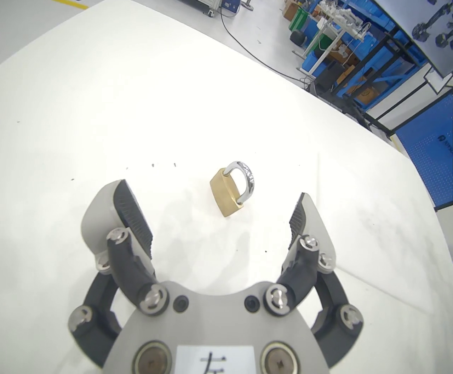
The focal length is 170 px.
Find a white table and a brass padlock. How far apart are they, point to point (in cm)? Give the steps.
White table: pixel (106, 89), depth ~ 19.9 cm
Brass padlock: pixel (224, 196), depth ~ 17.6 cm
Difference across the image ~ 19.3 cm
Depth difference = 19.9 - 17.6 = 2.3 cm
Straight-line distance = sqrt(difference across the image**2 + depth difference**2) = sqrt(19.3**2 + 2.3**2) = 19.4 cm
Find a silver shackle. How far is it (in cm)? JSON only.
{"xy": [247, 176], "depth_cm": 14.4}
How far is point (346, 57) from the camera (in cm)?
229.0
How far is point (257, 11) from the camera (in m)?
3.37
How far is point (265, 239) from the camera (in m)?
0.20
